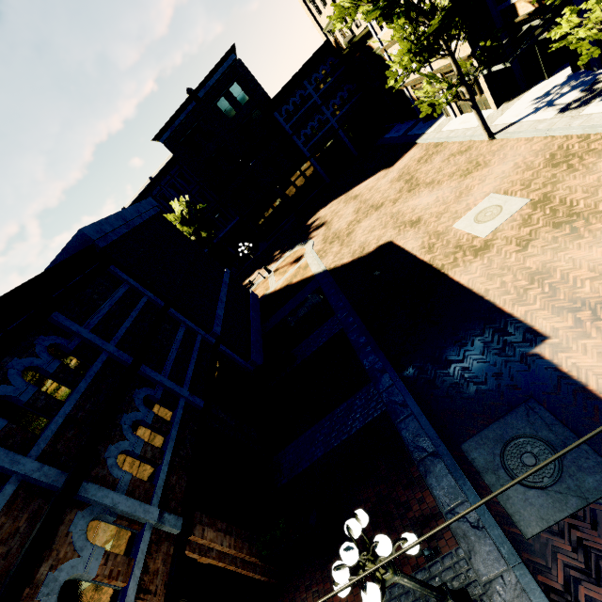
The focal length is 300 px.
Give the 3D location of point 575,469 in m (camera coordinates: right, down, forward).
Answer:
(5.31, 3.27, 5.83)

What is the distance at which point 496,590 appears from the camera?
5438 mm

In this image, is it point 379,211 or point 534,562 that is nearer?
point 534,562

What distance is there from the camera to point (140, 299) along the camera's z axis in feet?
40.3

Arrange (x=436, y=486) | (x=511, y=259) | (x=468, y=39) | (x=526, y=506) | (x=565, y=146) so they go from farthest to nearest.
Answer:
(x=468, y=39) > (x=565, y=146) > (x=511, y=259) > (x=436, y=486) > (x=526, y=506)

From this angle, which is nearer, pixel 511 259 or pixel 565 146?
pixel 511 259

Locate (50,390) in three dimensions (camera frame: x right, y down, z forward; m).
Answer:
(-6.09, 2.18, 7.31)

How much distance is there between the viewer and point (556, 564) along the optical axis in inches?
207

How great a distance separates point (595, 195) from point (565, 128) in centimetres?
482

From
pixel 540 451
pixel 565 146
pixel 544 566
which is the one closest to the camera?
pixel 544 566

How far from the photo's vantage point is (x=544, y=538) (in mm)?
5547

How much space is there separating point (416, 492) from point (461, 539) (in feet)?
4.23

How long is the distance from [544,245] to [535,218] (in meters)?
1.52

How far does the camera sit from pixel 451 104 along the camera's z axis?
20219mm

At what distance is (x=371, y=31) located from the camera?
73.9 ft

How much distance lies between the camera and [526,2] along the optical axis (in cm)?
1373

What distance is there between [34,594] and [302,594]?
5858mm

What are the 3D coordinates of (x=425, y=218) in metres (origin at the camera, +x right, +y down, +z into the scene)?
(6.34, -4.19, 15.31)

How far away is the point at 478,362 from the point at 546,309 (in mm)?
2254

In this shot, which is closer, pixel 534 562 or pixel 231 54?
pixel 534 562

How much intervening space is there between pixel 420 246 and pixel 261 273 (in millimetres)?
17861

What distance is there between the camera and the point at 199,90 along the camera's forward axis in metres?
28.8

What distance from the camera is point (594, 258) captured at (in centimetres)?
822
